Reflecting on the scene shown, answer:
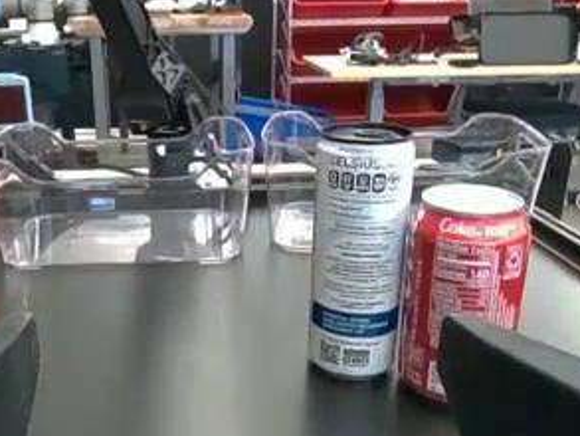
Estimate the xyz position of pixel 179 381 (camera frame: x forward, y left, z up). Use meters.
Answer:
(0.418, 0.074, -0.108)

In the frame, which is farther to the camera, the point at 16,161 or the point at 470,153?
the point at 470,153

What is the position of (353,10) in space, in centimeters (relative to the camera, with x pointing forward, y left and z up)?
(385.4, -35.3, 120.4)

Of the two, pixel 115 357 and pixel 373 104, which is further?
pixel 373 104

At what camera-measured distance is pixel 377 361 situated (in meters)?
0.42

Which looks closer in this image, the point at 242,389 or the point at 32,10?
the point at 242,389

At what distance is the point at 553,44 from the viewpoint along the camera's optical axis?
3.14 metres

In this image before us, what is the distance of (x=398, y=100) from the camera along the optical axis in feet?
12.15

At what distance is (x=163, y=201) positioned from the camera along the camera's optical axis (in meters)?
0.57

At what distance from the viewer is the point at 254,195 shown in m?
0.79

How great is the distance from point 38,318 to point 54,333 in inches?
1.21

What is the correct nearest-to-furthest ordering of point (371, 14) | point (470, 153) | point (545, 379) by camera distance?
1. point (545, 379)
2. point (470, 153)
3. point (371, 14)

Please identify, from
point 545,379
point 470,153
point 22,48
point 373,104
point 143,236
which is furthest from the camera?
point 373,104

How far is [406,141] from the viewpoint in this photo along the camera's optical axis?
0.39 m

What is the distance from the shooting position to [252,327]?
1.609 ft

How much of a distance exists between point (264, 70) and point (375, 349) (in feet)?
12.17

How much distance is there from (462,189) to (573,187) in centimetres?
363.3

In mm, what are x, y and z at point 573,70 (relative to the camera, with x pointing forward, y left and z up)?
(3034, -1213, 643)

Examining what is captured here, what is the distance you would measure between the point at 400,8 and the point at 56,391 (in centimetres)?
382.2

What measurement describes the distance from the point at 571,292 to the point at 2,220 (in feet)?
1.63

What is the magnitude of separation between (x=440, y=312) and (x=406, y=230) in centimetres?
5.1

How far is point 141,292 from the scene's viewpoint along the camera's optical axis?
53.7 cm

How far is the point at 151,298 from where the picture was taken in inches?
20.72
